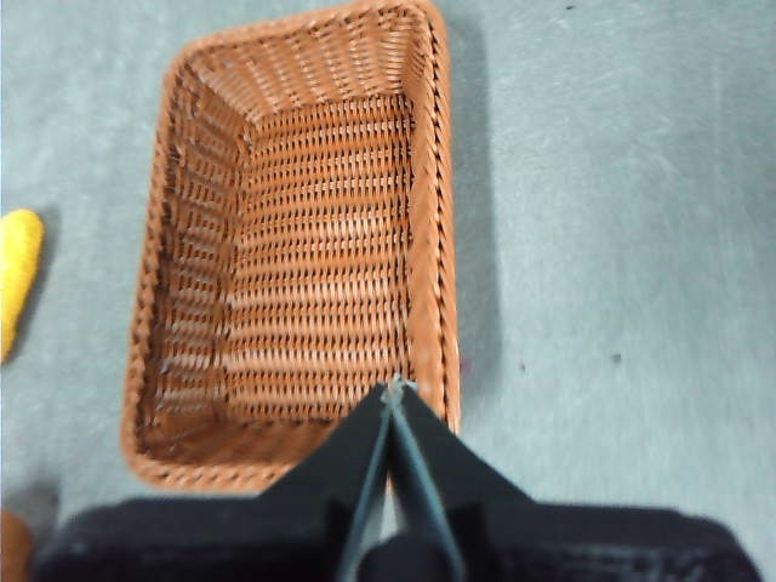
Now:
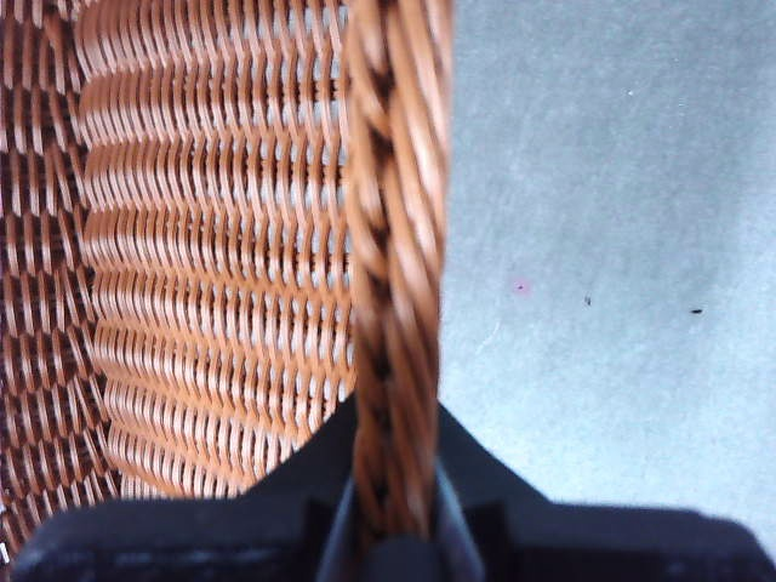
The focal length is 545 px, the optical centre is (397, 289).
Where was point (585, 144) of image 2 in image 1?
[488, 235]
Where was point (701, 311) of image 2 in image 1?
[620, 354]
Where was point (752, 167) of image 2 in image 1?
[624, 231]
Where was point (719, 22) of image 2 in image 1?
[568, 134]
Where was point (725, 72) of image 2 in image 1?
[582, 166]
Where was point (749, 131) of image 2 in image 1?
[613, 204]
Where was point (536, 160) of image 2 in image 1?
hidden
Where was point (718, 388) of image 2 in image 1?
[657, 424]
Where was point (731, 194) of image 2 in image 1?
[614, 253]
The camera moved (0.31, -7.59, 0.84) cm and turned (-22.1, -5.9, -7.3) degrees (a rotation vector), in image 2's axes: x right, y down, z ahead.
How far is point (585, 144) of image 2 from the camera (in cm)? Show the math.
Same point in image 1: (488, 235)
Lens distortion: small
Without the rotation = (488, 235) rotated by (22.1, 5.9, 7.3) degrees = (584, 17)
Shift in y = 17 - 144 = -127 px
Pixels from centre = 17 - 289 = -272 px
Depth = (focal length * move down - pixels from centre * move ahead) / shift = (545 * (-7.59) - (-272) * 0.84) / (-127) = (-4136.55 - (-228.48)) / (-127) = -3908.07 / (-127) = 30.8 cm
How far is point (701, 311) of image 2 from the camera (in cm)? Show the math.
Same point in image 1: (620, 354)
Lens distortion: small
Without the rotation = (620, 354) rotated by (22.1, 5.9, 7.3) degrees = (697, 173)
Shift in y = 173 - 311 = -138 px
Pixels from centre = 173 - 289 = -116 px
Depth = (focal length * move down - pixels from centre * move ahead) / shift = (545 * (-7.59) - (-116) * 0.84) / (-138) = (-4136.55 - (-97.44)) / (-138) = -4039.11 / (-138) = 29.3 cm
